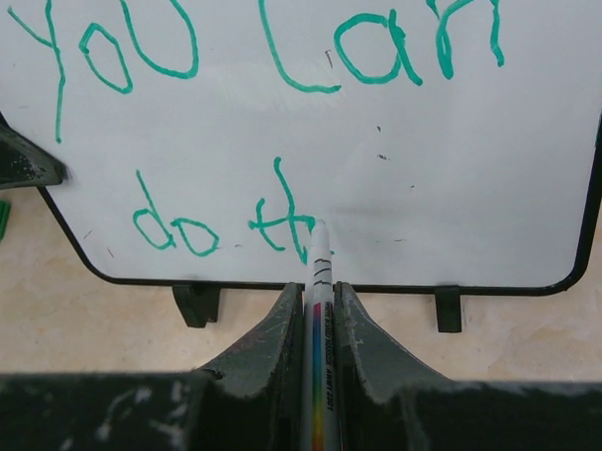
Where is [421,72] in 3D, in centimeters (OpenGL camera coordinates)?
(4.7, 6.0, -16.5)

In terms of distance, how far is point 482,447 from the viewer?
30 mm

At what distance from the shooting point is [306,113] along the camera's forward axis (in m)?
0.189

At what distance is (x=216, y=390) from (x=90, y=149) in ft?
0.778

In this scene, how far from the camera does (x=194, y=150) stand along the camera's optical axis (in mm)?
219

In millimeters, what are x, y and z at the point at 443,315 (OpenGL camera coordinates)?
(76, -48, -223)

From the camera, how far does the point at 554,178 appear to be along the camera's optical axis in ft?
0.563

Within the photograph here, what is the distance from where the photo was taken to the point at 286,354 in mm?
84

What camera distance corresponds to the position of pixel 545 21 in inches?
5.61

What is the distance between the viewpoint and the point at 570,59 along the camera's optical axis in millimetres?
146

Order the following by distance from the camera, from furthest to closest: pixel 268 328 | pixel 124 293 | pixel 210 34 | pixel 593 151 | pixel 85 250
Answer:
pixel 124 293, pixel 85 250, pixel 210 34, pixel 593 151, pixel 268 328

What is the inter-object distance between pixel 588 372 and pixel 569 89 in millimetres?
156

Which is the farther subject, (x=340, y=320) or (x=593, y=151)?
(x=593, y=151)

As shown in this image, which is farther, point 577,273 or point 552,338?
point 552,338

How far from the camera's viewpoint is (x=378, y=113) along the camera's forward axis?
17.9 centimetres

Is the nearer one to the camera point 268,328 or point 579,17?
point 268,328

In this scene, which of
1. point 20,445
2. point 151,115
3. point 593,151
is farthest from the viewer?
point 151,115

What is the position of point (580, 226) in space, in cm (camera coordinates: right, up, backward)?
(12.4, -0.1, -18.0)

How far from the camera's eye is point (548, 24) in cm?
14.3

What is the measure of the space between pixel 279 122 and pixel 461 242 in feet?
0.340

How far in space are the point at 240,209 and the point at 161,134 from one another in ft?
0.176

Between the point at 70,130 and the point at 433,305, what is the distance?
224 millimetres

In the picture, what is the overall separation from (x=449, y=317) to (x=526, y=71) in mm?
128
